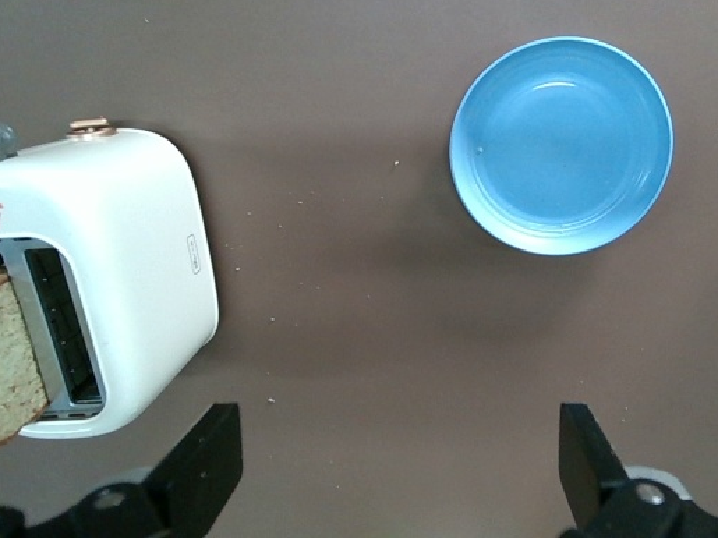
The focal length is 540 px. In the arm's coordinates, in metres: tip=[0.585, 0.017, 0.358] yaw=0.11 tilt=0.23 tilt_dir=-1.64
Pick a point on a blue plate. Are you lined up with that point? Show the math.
Blue plate: pixel (563, 134)
Where the gripper would land: (441, 153)
Gap right in the picture ≈ 0.113 m
Gap up in the picture ≈ 0.018 m
Picture right, in the arm's axes = (cos(yaw), sin(yaw)) = (cos(0.11), sin(0.11)) = (0.994, 0.110)
Picture up, in the arm's axes = (-sin(yaw), cos(yaw)) = (-0.110, 0.994)
Move = gap right × picture right + gap up × picture up = 0.113 × (0.994, 0.110) + 0.018 × (-0.110, 0.994) = (0.110, 0.030) m
Goal = tip + move = (0.585, 0.017) + (0.110, 0.030) = (0.695, 0.047) m
Length of the move = √(0.110² + 0.030²) = 0.114 m
Lined up (within 0.02 m)? 0.114 ≥ 0.02, so no
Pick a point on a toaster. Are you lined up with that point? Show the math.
Toaster: pixel (95, 232)
Where the gripper would land: (441, 153)
Gap right in the picture ≈ -0.240 m
Gap up in the picture ≈ -0.020 m
Picture right, in the arm's axes = (cos(yaw), sin(yaw)) = (cos(0.11), sin(0.11)) = (0.994, 0.110)
Picture up, in the arm's axes = (-sin(yaw), cos(yaw)) = (-0.110, 0.994)
Move = gap right × picture right + gap up × picture up = -0.240 × (0.994, 0.110) + (-0.020) × (-0.110, 0.994) = (-0.236, -0.046) m
Goal = tip + move = (0.585, 0.017) + (-0.236, -0.046) = (0.349, -0.029) m
Length of the move = √((-0.236)² + (-0.046)²) = 0.240 m
Lined up (within 0.02 m)? 0.240 ≥ 0.02, so no
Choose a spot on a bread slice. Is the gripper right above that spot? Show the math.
Bread slice: pixel (16, 388)
Where the gripper would land: (441, 153)
Gap right in the picture ≈ -0.302 m
Gap up in the picture ≈ -0.128 m
Picture right, in the arm's axes = (cos(yaw), sin(yaw)) = (cos(0.11), sin(0.11)) = (0.994, 0.110)
Picture up, in the arm's axes = (-sin(yaw), cos(yaw)) = (-0.110, 0.994)
Move = gap right × picture right + gap up × picture up = -0.302 × (0.994, 0.110) + (-0.128) × (-0.110, 0.994) = (-0.286, -0.160) m
Goal = tip + move = (0.585, 0.017) + (-0.286, -0.160) = (0.299, -0.143) m
Length of the move = √((-0.286)² + (-0.160)²) = 0.328 m
Lined up (within 0.02 m)? 0.328 ≥ 0.02, so no
